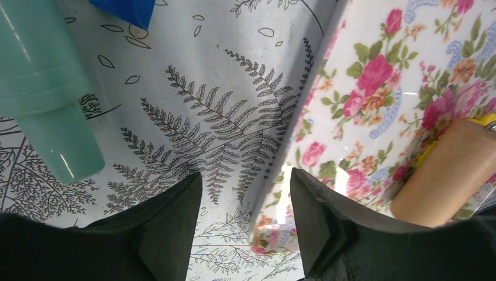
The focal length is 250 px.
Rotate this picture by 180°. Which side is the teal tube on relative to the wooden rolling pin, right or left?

right

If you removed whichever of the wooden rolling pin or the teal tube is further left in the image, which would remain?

the wooden rolling pin

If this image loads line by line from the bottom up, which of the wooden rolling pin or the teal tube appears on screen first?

the wooden rolling pin

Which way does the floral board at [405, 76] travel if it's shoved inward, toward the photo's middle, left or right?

left

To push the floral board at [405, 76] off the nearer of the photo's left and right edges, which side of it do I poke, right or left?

left

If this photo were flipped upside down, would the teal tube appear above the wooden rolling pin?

no

